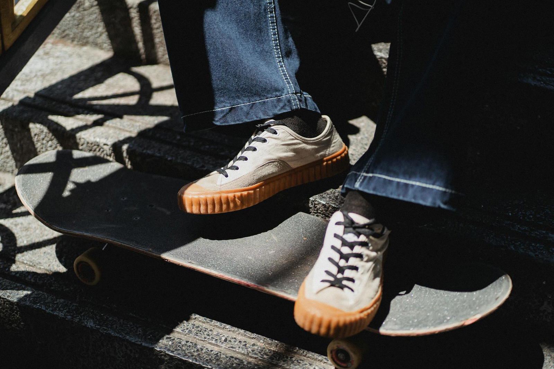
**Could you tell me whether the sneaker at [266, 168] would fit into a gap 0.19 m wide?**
Yes.

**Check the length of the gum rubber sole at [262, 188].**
Measured along its longest side, the gum rubber sole at [262, 188] is about 0.257 m.

